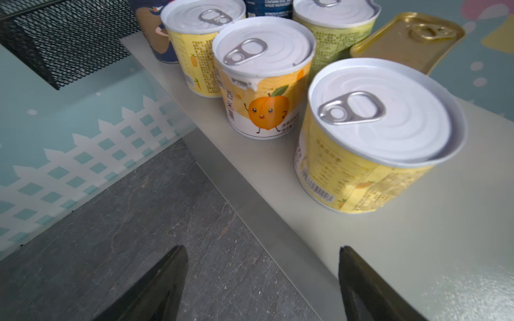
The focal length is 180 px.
1. how much up/down does the arm need to go, in the gripper's own frame, to face the yellow-green can seen at (340,22) straight on
Use m.
Jog 0.112 m up.
2. Teleop question: on the wrist feed, do I drive up or down to aim at the gold tin seen at (415,40)?
Go up.
3. Would the gripper still be short of the yellow-green can seen at (340,22) after advancing 0.3 m in the direction it points?
no
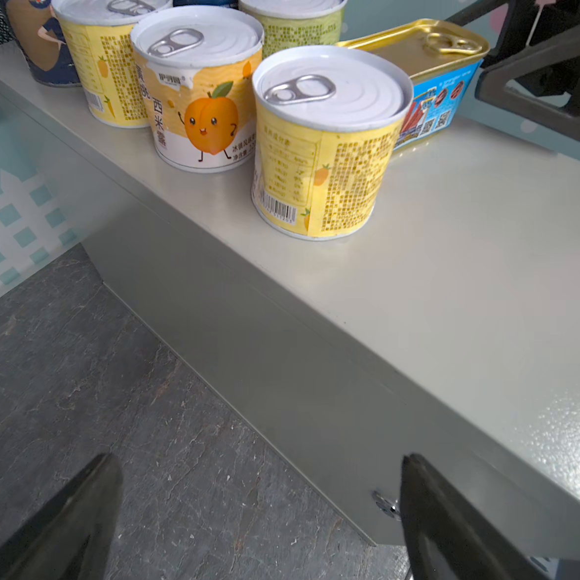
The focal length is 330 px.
4. how much up/down does the arm need to go, in the gripper's own frame, to face the yellow-green can seen at (297,23) straight on
Use m.
Jog 0.132 m up.
5. Teleop question: on the wrist feed, do I drive up or down to aim at the gold tin seen at (432,48)?
Go up.
6. Would the gripper still be short of the yellow-green can seen at (297,23) after advancing 0.08 m in the direction it points?
yes
